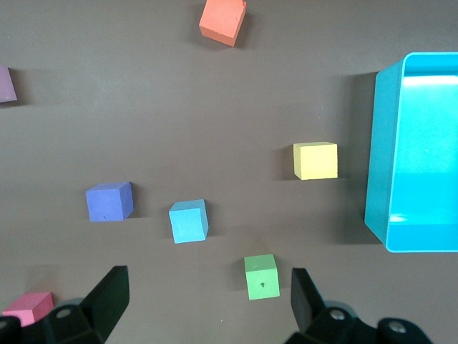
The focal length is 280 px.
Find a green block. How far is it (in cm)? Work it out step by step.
Position in the image: (261, 272)
Edge pixels: (259, 256), (264, 298)
Size in pixels = √((264 − 259)² + (298 − 256)²) = 42 px
Real size ≈ 7.9 cm
Depth = focal length × real size / size in pixels = 280 × 7.9 / 42 = 52.7 cm
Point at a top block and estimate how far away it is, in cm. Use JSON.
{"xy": [7, 89], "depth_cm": 50.1}
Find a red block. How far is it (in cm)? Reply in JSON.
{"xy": [32, 306], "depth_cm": 54.7}
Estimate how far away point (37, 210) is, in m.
0.563
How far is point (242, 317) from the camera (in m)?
0.605
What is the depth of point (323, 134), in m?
0.531
